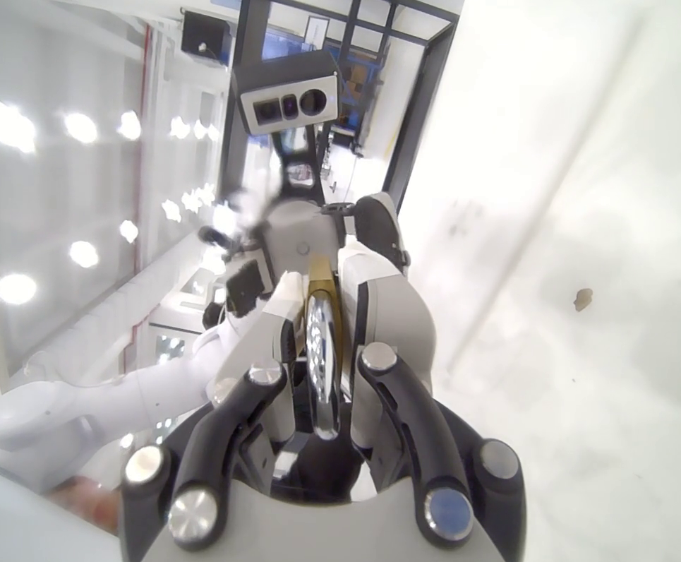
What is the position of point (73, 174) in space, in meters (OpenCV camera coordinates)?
(-3.249, -1.305, 3.927)

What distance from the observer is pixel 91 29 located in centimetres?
365.3

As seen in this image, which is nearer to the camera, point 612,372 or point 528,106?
point 612,372

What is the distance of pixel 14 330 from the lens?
11.721ft

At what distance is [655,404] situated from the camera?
147 millimetres

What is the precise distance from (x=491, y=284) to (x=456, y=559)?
0.264 meters

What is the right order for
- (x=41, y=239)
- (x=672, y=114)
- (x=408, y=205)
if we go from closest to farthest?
(x=672, y=114), (x=408, y=205), (x=41, y=239)

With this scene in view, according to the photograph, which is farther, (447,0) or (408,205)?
(447,0)

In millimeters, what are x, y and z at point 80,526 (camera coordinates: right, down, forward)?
(-259, 244, 309)

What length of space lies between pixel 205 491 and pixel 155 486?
1.4cm

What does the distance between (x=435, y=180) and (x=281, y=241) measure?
1.006 feet

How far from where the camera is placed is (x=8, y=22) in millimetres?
2848

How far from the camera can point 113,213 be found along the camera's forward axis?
15.348ft

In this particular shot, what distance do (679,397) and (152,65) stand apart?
5860 millimetres

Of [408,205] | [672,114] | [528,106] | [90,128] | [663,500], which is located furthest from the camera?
[90,128]

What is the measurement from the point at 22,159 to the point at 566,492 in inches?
191.62

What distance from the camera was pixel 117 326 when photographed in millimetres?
4779

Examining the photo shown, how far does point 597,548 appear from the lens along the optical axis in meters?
0.154

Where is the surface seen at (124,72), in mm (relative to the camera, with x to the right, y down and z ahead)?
(-2849, -2754, 4257)

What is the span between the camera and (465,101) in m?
0.413

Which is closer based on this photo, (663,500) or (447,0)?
(663,500)

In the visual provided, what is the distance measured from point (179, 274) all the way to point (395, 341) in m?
6.276

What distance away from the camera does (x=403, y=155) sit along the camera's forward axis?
1341 millimetres
